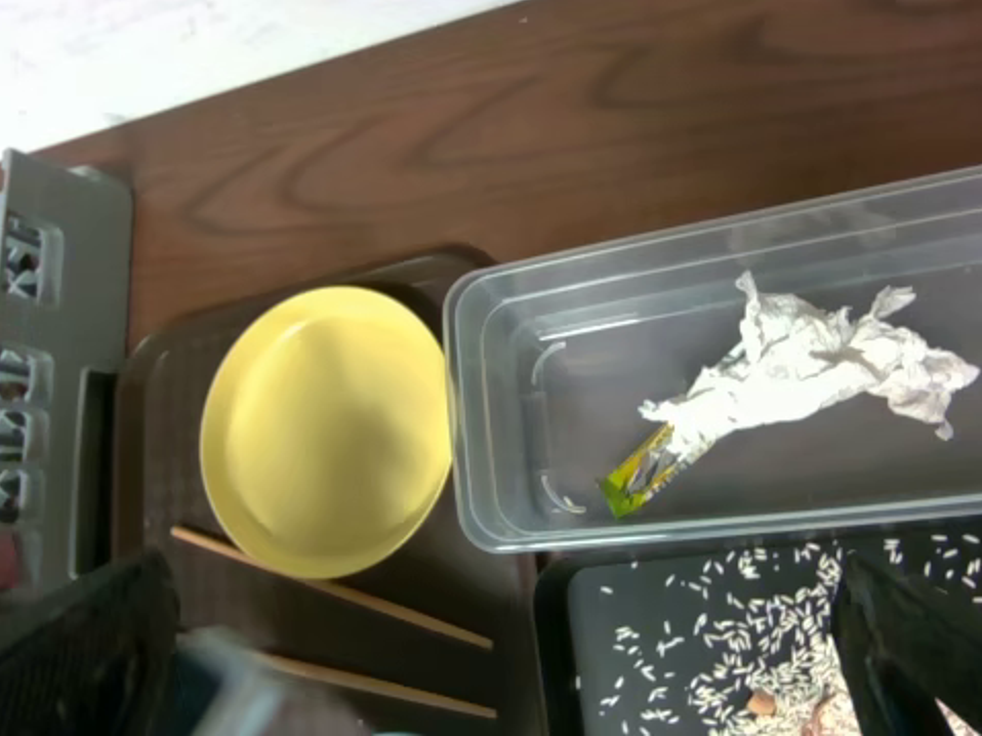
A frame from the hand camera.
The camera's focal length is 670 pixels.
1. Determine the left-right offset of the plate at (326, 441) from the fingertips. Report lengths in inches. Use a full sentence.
Lining my fingers up with the plate takes a sideways move of 4in to the left.
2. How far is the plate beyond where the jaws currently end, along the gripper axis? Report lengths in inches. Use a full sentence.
The forward offset of the plate from the gripper's fingertips along the approach axis is 12in.
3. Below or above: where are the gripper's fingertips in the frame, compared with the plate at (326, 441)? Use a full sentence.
The gripper's fingertips appear below the plate at (326, 441) in the frame.
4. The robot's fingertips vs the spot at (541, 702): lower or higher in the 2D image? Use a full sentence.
In the 2D image, the robot's fingertips appear higher than the spot at (541, 702).
